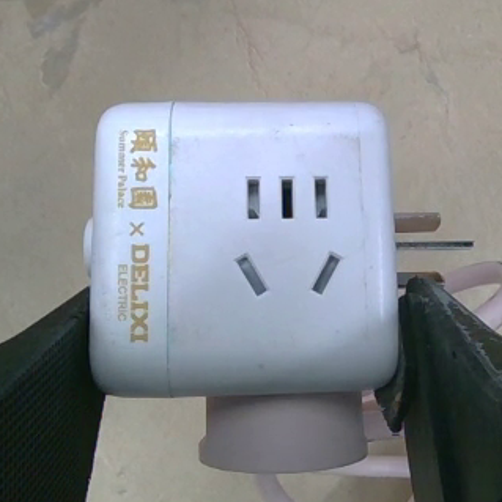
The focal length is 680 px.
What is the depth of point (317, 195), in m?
0.126
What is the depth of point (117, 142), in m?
0.124
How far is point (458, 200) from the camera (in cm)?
34.2
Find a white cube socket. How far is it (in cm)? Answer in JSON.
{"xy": [239, 235], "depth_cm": 12.2}
